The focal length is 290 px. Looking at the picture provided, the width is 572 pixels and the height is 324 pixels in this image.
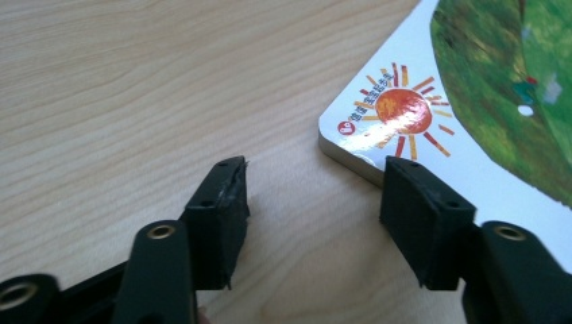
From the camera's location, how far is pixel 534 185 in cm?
10.9

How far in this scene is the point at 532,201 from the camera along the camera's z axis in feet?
0.350

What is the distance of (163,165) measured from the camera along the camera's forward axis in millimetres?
120

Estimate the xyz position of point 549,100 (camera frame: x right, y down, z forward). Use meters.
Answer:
(0.112, -0.026, 0.123)

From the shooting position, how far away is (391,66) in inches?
5.25

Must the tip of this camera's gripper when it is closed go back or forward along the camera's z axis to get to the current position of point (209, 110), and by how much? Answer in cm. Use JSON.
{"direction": "forward", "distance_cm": 2.0}

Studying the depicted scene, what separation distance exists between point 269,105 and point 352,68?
0.048 m

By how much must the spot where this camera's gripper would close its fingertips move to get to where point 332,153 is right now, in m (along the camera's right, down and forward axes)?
(0.009, -0.011, 0.005)

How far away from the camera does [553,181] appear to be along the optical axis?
109 millimetres

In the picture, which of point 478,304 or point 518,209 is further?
point 518,209

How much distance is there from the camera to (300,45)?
155 mm

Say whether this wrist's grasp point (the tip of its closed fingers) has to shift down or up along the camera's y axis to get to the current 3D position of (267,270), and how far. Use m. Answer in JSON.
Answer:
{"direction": "down", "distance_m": 0.029}

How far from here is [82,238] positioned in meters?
0.106

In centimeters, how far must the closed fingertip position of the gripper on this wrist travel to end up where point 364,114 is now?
3.6

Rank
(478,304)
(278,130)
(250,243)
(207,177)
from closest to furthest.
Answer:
(478,304) < (207,177) < (250,243) < (278,130)

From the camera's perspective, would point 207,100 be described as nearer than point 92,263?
No

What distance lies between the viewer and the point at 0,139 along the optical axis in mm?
127

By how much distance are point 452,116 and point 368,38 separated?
6.5 cm

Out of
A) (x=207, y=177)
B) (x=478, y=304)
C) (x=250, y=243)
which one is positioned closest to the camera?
(x=478, y=304)

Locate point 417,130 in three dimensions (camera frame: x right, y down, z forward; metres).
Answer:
(0.053, -0.013, 0.118)

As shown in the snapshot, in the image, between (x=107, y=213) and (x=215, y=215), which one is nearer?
(x=215, y=215)

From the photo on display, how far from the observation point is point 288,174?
11.7cm

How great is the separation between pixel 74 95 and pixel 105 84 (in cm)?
1.5

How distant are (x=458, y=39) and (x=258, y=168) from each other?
11.6 cm

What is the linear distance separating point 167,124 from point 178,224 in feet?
0.246

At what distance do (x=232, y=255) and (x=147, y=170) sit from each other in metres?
0.063

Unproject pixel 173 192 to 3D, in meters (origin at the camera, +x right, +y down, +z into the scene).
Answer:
(-0.044, 0.012, 0.114)
